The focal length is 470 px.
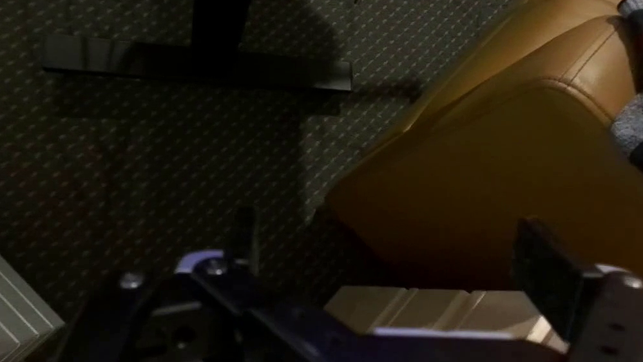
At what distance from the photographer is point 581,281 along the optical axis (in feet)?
0.424

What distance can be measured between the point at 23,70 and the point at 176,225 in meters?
0.429

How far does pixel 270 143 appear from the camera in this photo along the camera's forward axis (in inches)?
40.21

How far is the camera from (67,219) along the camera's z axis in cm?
88.6

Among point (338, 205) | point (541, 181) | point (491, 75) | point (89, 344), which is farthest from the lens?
point (338, 205)

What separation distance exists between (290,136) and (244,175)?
0.136m

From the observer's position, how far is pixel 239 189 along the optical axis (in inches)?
38.77

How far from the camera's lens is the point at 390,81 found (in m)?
1.126

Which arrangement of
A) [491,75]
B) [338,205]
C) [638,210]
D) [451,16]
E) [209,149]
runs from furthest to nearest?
[451,16]
[209,149]
[338,205]
[491,75]
[638,210]

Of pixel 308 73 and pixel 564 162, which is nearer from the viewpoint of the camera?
pixel 564 162

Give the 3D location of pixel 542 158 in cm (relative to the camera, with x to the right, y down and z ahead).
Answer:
(18.7, -1.9, 40.7)

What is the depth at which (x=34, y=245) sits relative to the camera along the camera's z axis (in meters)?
0.862

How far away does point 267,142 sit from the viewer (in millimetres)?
1019

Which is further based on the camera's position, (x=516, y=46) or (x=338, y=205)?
(x=338, y=205)

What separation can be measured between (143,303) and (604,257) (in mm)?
441

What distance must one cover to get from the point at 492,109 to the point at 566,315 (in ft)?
1.029

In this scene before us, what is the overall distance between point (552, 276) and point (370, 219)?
63.9 centimetres

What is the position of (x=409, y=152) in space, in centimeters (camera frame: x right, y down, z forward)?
(10.5, -3.5, 57.1)

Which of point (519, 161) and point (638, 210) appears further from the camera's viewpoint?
point (519, 161)

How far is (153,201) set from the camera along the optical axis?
934mm

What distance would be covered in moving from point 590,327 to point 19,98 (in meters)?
1.049

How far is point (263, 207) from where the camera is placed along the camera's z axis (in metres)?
0.991

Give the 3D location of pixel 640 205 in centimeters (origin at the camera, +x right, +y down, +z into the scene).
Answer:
(24.0, 1.8, 36.4)
